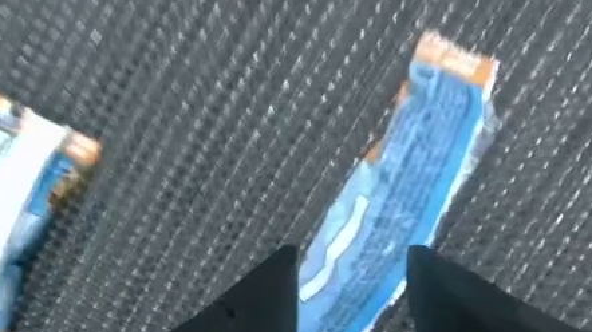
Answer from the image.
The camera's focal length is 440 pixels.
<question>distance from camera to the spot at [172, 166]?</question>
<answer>The depth is 168 mm.</answer>
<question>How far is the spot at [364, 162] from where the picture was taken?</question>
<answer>That's 155 mm.</answer>
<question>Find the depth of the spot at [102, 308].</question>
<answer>Depth: 176 mm.</answer>
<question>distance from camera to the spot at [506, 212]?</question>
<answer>It's roughly 153 mm from the lens.</answer>
